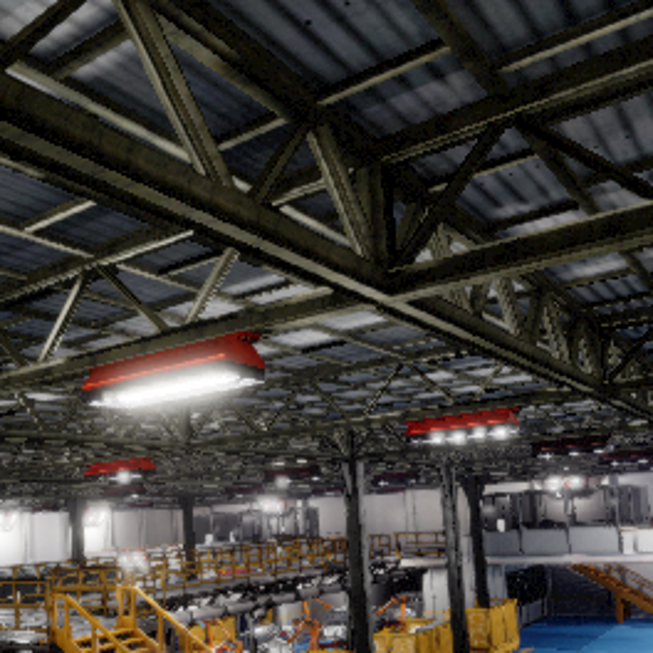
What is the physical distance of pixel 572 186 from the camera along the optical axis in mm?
7635

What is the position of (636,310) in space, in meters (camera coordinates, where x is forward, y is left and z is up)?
(12.80, -4.23, 0.05)

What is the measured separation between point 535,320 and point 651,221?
464 cm

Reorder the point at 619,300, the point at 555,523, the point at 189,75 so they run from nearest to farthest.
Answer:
1. the point at 189,75
2. the point at 619,300
3. the point at 555,523

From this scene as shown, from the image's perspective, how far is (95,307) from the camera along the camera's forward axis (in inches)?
374

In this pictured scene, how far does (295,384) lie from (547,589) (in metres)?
38.9

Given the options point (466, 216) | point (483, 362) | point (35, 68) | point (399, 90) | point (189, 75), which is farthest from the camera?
point (483, 362)

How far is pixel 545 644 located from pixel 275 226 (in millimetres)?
38128

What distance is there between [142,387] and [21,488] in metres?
36.5

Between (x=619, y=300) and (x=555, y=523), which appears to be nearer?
(x=619, y=300)

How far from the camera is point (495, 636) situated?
3463 cm

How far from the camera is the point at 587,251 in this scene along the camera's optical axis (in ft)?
18.3

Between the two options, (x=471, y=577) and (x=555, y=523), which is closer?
(x=471, y=577)

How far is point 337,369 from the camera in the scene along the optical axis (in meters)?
14.8

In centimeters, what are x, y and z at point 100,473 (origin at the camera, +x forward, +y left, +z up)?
(1663, 495, -320)

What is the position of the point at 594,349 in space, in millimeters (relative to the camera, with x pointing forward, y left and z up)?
(12899, -3757, -497)

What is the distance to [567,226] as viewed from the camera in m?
5.62

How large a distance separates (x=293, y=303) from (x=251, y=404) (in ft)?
39.6

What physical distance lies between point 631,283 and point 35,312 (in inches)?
294

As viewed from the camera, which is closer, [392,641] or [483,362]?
[483,362]

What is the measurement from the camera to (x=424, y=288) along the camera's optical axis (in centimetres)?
597

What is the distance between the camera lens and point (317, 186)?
21.6 ft

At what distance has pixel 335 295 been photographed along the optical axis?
633 cm
